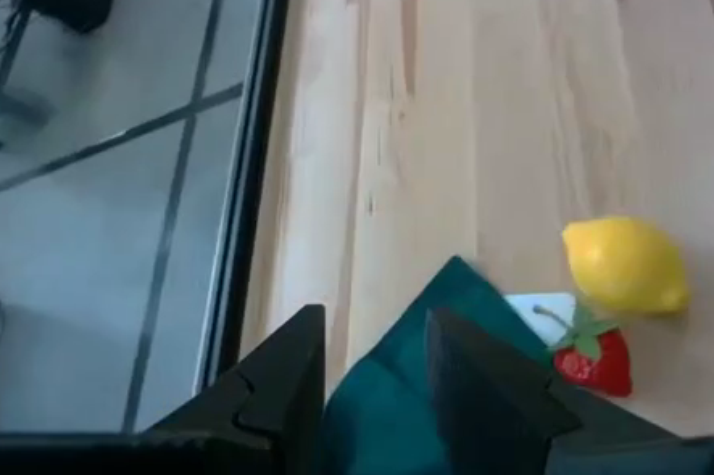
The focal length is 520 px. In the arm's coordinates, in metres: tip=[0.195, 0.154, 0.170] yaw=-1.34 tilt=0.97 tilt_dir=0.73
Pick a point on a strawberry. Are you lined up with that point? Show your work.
Strawberry: pixel (597, 361)
Spot straight below the gripper: (590, 425)
Gap right in the picture ~ 0.012 m
Gap up in the picture ~ 0.025 m
Picture right, in the arm's axes = (cos(yaw), sin(yaw)) = (cos(-1.34), sin(-1.34)) = (0.229, -0.973)
Picture up, in the arm's axes = (-sin(yaw), cos(yaw)) = (0.973, 0.229)
Move = gap right * picture right + gap up * picture up = 0.012 * (0.229, -0.973) + 0.025 * (0.973, 0.229) = (0.027, -0.006) m
New position = tip + move = (0.195, 0.154) + (0.027, -0.006) = (0.222, 0.148) m
Length of the move = sqrt(0.027**2 + (-0.006)**2) = 0.028 m
Lined up (within 0.02 m)? 0.028 >= 0.02, so no
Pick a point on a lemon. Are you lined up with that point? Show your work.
Lemon: pixel (624, 263)
Spot straight below the gripper: (590, 425)
Gap right in the picture ~ 0.034 m
Gap up in the picture ~ 0.063 m
Picture right, in the arm's axes = (cos(yaw), sin(yaw)) = (cos(-1.34), sin(-1.34)) = (0.229, -0.973)
Picture up, in the arm's axes = (-sin(yaw), cos(yaw)) = (0.973, 0.229)
Move = gap right * picture right + gap up * picture up = 0.034 * (0.229, -0.973) + 0.063 * (0.973, 0.229) = (0.069, -0.019) m
New position = tip + move = (0.195, 0.154) + (0.069, -0.019) = (0.264, 0.135) m
Length of the move = sqrt(0.069**2 + (-0.019)**2) = 0.072 m
Lined up (within 0.02 m)? 0.072 >= 0.02, so no
